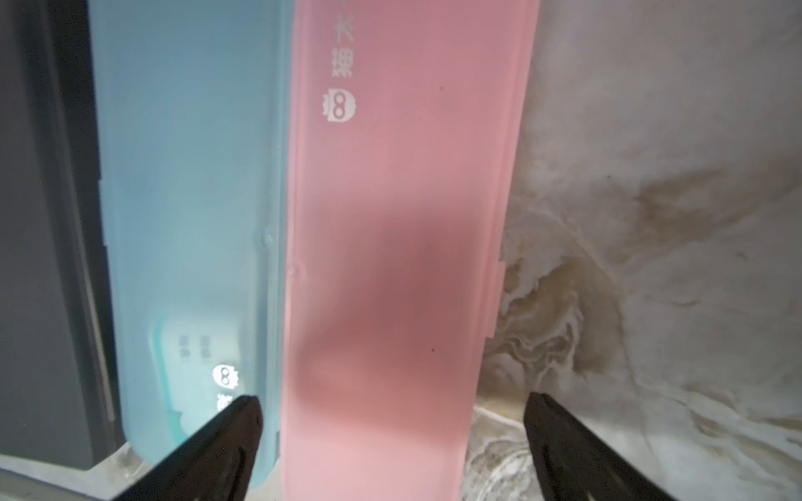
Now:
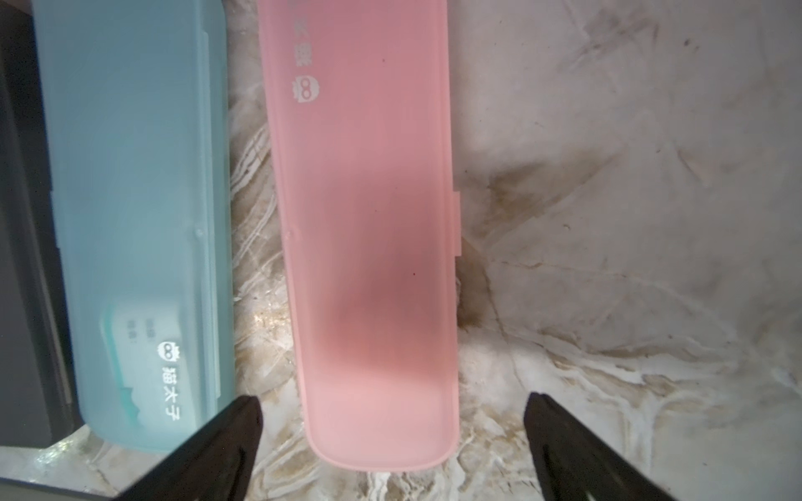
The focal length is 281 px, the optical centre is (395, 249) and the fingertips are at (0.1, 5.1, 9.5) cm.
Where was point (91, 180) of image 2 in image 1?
[144, 169]
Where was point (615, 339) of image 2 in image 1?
[790, 405]
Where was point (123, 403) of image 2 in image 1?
[171, 427]
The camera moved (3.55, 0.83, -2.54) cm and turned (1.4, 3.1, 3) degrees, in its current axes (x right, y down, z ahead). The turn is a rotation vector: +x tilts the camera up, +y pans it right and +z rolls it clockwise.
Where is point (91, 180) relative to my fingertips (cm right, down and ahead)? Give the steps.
Same point in image 1: (144, 169)
Lens distortion: small
Corrected for the turn = (144, 169) rotated by (-1.4, -3.1, -3) degrees = (113, 187)
Parallax in x = 113 - 91 = 22 px
Pixels from centre = 113 - 395 = -282 px
Depth = (focal length × move right - pixels from centre × move ahead) / parallax = (281 × 3.55 - (-282) × (-2.54)) / 22 = (997.55 - 716.28) / 22 = 281.27 / 22 = 12.8 cm
Right of the camera ≈ -13.9 cm
Down from the camera ≈ -2.9 cm
Offset = (right, down, depth) - fingertips = (-13.9, -2.9, 12.8) - (0.1, 5.1, 9.5) = (-14.0, -8.0, 3.3) cm
If I closed now, would that point be between the fingertips? no
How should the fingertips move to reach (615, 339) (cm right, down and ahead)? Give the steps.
Same point in image 1: (790, 405)
Lens distortion: small
Corrected for the turn = (790, 405) rotated by (-1.4, -3.1, -3) degrees = (759, 383)
Parallax in x = 759 - 615 = 144 px
Pixels from centre = 759 - 395 = 364 px
Depth = (focal length × move right - pixels from centre × move ahead) / parallax = (281 × 3.55 - 364 × (-2.54)) / 144 = (997.55 - (-924.56)) / 144 = 1922.11 / 144 = 13.3 cm
Right of the camera ≈ 10.4 cm
Down from the camera ≈ 4.0 cm
Offset = (right, down, depth) - fingertips = (10.4, 4.0, 13.3) - (0.1, 5.1, 9.5) = (10.3, -1.1, 3.8) cm
If I closed now, would that point be between the fingertips? no
